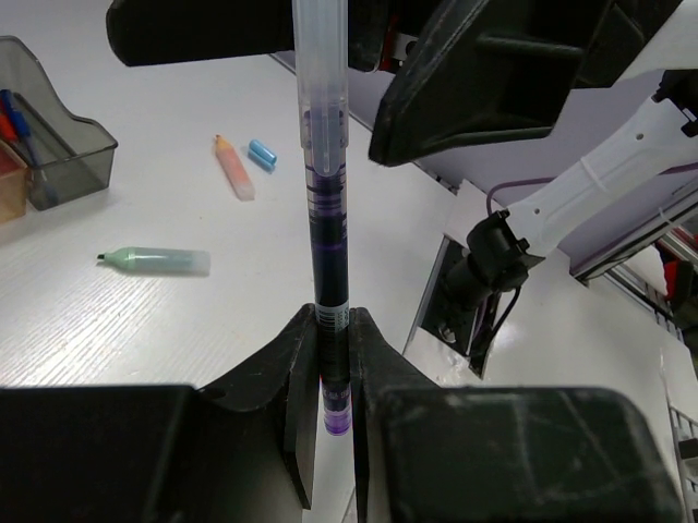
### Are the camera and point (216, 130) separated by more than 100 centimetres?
no

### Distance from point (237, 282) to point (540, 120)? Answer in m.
I'd say 0.383 metres.

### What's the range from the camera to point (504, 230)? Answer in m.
Around 0.518 metres.

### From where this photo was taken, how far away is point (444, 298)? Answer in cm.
Its depth is about 60.7 centimetres.

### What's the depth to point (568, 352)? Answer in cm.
It's roughly 68.7 centimetres from the lens.

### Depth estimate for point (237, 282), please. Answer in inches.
Roughly 18.2 inches from the viewpoint.

